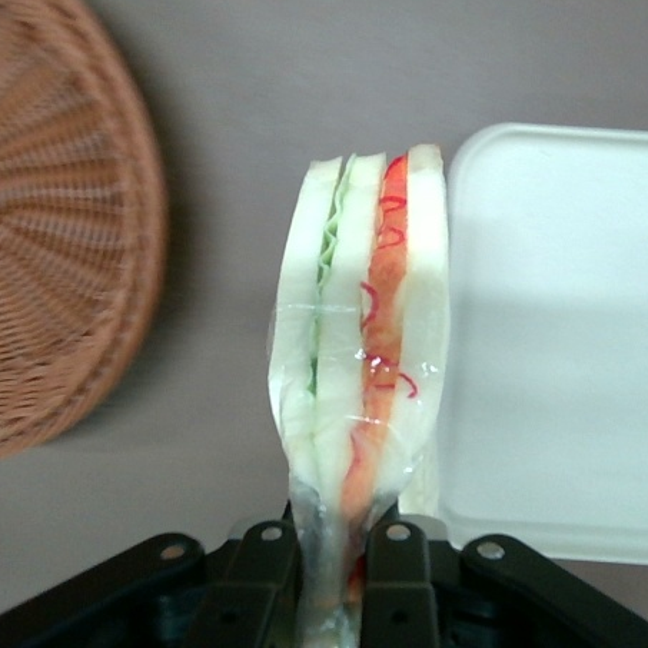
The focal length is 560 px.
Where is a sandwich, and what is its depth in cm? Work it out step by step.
Location: (361, 376)
Edge pixels: (269, 392), (440, 398)
Size in the image = sqrt((440 - 269)^2 + (398 - 392)^2) = 171 px
Real size ≈ 4.5 cm
Depth = focal length * real size / size in the image = 560 * 4.5 / 171 = 14.7 cm
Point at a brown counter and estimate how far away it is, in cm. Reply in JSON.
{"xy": [504, 47], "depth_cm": 30.4}
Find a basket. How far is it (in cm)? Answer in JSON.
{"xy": [32, 219], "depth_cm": 31.8}
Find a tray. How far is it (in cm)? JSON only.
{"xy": [647, 348], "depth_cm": 33.5}
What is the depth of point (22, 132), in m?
0.31
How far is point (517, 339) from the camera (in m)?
0.34
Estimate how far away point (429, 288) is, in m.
0.16
